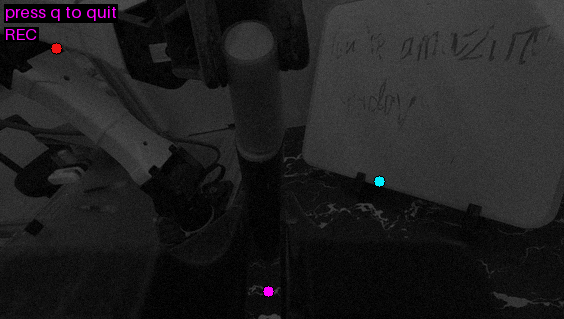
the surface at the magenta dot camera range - 37.9 cm.
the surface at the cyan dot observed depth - 41.9 cm.
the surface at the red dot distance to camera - 36.0 cm.
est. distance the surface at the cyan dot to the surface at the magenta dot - 21.8 cm.
